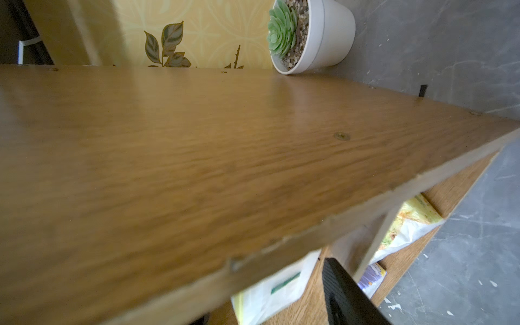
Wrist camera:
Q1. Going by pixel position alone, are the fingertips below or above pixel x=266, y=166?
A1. Below

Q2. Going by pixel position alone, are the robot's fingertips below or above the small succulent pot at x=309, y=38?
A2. Below

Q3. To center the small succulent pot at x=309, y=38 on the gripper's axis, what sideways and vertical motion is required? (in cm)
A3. Right 4.7 centimeters, then up 11.3 centimeters

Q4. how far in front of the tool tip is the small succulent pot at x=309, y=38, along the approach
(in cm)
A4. 17.8 centimeters

